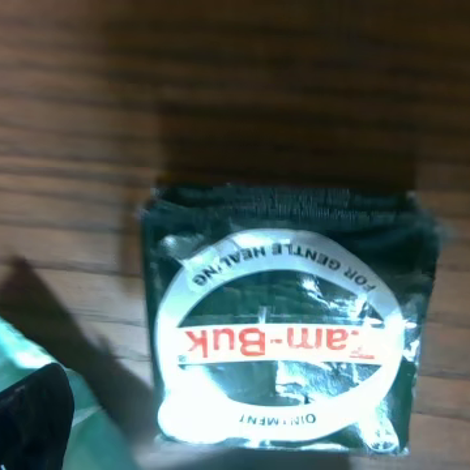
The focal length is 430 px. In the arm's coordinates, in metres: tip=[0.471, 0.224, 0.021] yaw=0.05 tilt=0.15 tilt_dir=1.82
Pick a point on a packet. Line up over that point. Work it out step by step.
Packet: at (291, 269)
Going straight down, the gripper lands at: (271, 375)
Offset right in the picture ≈ 0.003 m
Offset up in the picture ≈ 0.027 m
Picture right, in the arm's axes = (cos(yaw), sin(yaw)) = (cos(0.05), sin(0.05)) = (0.999, 0.050)
Picture up, in the arm's axes = (-sin(yaw), cos(yaw)) = (-0.050, 0.999)
Move = offset right · picture right + offset up · picture up = 0.003 · (0.999, 0.050) + 0.027 · (-0.050, 0.999) = (0.002, 0.027) m
New position = tip + move = (0.471, 0.224) + (0.002, 0.027) = (0.473, 0.251) m
Length of the move = √(0.002² + 0.027²) = 0.027 m
Lined up before the move (within 0.02 m)? 0.027 ≥ 0.02, so no
